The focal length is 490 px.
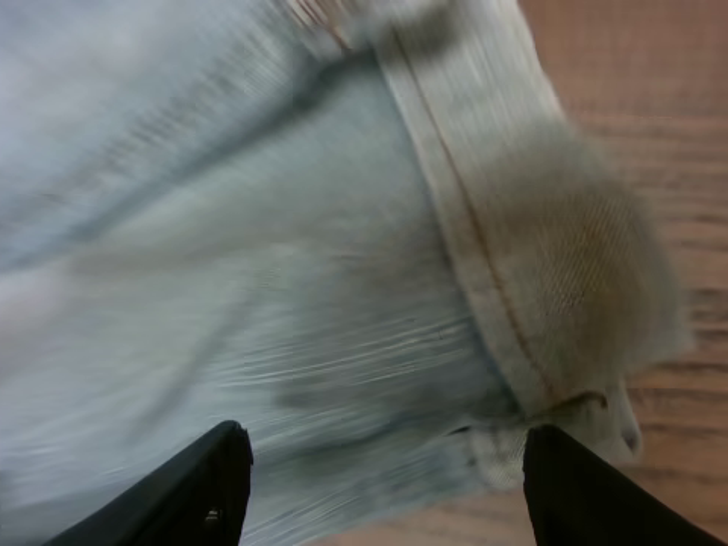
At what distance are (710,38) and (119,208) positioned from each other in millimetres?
183

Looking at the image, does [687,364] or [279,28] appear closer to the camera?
[687,364]

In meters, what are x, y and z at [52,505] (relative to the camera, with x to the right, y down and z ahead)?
(-0.115, 0.086, 0.186)

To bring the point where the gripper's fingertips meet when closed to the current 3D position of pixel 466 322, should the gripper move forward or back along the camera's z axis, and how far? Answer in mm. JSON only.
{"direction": "forward", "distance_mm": 41}

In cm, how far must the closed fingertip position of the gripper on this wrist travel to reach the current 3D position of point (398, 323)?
5.2

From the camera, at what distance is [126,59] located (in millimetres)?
172

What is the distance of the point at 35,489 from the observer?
188mm

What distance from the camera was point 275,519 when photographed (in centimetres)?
15.7

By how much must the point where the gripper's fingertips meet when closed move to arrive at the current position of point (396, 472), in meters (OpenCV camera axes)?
(0.006, 0.024, 0.049)

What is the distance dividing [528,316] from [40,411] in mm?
179

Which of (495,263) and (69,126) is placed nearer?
(495,263)

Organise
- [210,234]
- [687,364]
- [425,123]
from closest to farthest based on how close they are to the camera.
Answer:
[687,364] < [425,123] < [210,234]

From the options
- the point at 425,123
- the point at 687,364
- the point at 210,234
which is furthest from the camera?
the point at 210,234

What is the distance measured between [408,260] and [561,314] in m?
0.044

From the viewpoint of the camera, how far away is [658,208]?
0.120 meters

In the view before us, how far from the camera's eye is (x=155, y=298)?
170 mm

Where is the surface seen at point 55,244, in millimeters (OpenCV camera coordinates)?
(-113, -10, 184)

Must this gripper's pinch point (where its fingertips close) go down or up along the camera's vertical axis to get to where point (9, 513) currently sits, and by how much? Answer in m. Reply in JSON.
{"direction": "down", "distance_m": 0.057}

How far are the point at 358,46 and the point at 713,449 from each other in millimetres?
144

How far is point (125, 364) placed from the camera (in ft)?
0.574

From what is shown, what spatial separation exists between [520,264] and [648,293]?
0.032 metres

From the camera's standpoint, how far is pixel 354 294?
0.481 feet

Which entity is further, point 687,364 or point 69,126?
point 69,126

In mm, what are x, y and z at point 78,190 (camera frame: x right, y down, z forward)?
(-102, -30, 180)

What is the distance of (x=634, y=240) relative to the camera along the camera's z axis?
4.79 inches

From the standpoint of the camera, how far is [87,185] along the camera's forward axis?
0.586ft

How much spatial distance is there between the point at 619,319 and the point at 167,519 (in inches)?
4.33
